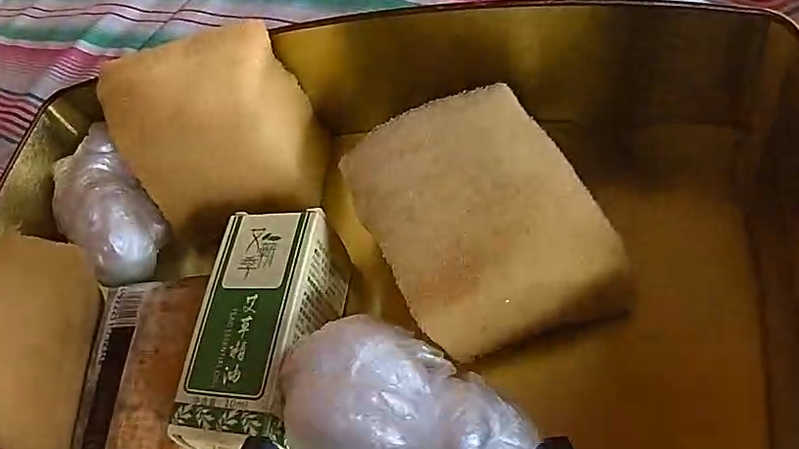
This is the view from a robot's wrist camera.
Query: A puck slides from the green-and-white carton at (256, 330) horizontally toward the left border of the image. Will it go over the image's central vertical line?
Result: no
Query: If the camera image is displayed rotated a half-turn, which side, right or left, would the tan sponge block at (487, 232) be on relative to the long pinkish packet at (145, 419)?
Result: left
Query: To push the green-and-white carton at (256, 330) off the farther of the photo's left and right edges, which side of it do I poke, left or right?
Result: left
